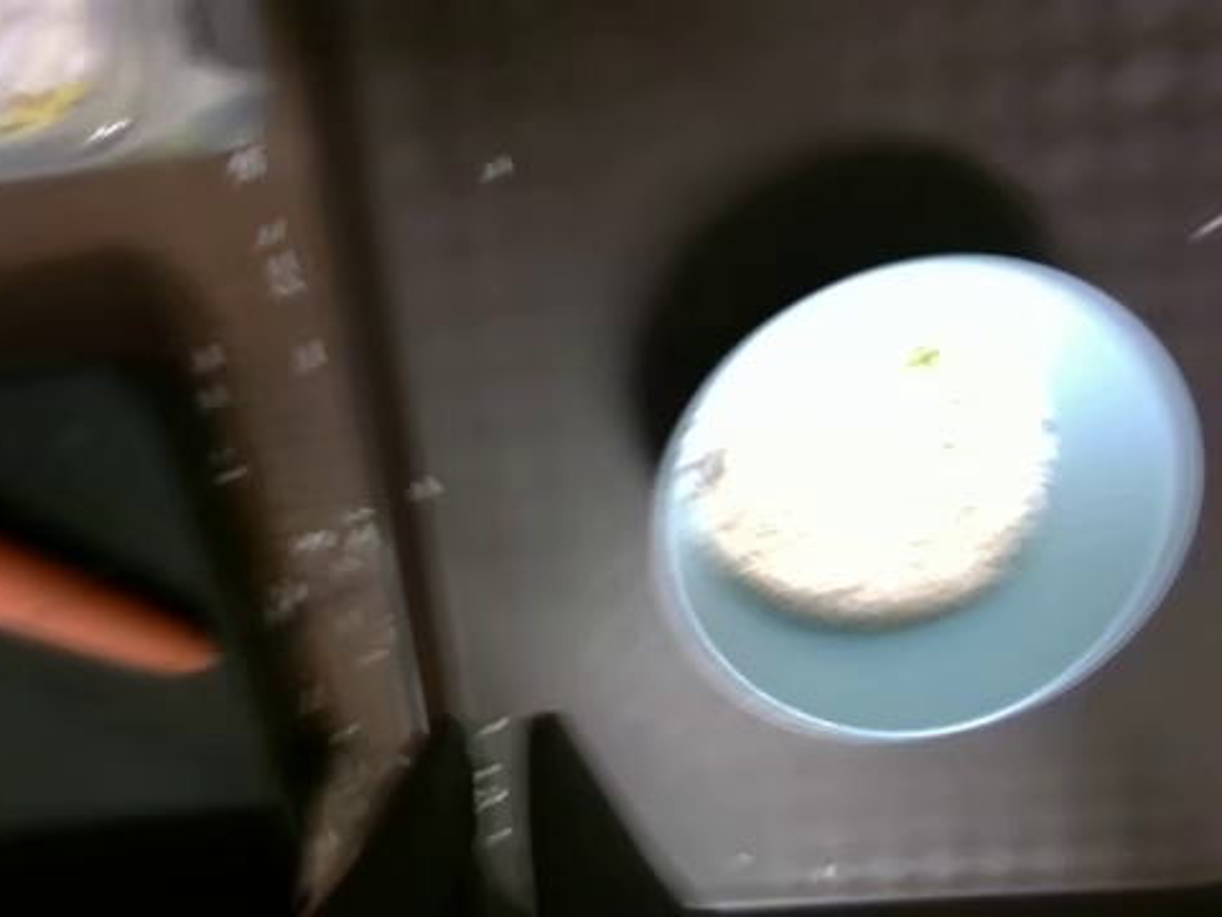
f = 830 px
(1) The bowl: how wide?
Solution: 0.154 m
